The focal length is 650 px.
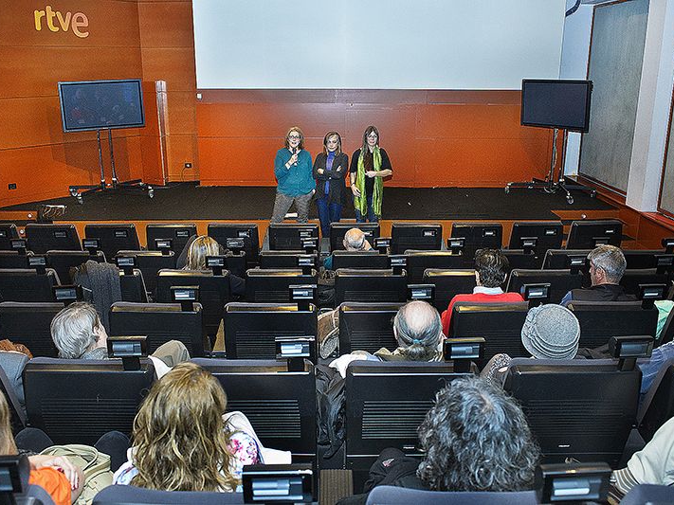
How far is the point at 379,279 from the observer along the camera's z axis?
413 cm

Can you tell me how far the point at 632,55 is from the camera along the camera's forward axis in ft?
27.4

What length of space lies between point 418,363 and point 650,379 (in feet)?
3.50

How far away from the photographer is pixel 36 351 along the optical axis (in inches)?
148

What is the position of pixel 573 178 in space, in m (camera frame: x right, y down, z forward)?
(3.72, -1.17, 10.30)

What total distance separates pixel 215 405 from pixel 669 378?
5.55 ft

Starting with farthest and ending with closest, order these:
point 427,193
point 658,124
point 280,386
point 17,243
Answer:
1. point 427,193
2. point 658,124
3. point 17,243
4. point 280,386

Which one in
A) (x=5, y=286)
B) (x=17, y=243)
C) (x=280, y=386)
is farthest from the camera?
(x=17, y=243)

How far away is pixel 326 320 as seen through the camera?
386 centimetres

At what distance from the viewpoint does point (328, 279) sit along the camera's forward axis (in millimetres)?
4766

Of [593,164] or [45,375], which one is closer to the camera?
[45,375]

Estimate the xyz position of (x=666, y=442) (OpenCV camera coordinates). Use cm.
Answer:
(102, 59, 201)

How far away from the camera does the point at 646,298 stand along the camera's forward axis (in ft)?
11.5

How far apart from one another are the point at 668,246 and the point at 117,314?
13.4 ft

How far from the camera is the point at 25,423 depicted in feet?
8.79

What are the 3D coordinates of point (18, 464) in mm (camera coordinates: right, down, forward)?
(-642, 428, 1319)

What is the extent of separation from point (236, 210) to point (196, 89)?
262 cm

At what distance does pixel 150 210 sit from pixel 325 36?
11.8ft

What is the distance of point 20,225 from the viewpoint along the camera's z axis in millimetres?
8274

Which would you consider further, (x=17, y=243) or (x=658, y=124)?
(x=658, y=124)

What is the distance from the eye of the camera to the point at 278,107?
9.92 metres

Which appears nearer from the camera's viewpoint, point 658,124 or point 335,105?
point 658,124

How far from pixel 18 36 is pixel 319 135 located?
4.33 meters
